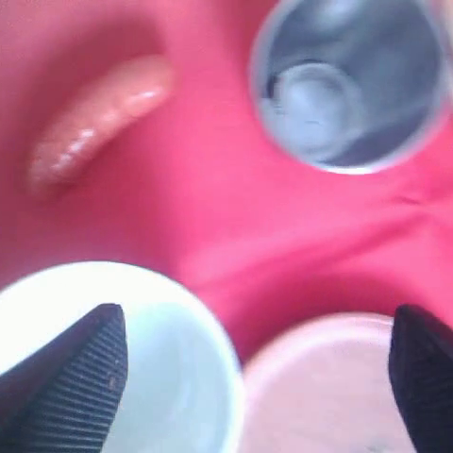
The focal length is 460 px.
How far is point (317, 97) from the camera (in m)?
0.257
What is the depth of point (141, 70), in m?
0.228
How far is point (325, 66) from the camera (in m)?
0.256
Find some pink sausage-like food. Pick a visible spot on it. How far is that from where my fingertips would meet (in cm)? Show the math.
Where the fingertips would meet: at (262, 338), depth ~ 12.0 cm
Pink sausage-like food: at (99, 117), depth ~ 22.6 cm
Forward = object depth - fingertip depth = 22.6 - 12.0 = 10.6 cm
Right of the fingertips ~ -7.7 cm
Down from the fingertips ~ -7.7 cm
Distance = sqrt(forward**2 + right**2 + down**2) = sqrt(10.6**2 + (-7.7)**2 + (-7.7)**2) = 15.2 cm
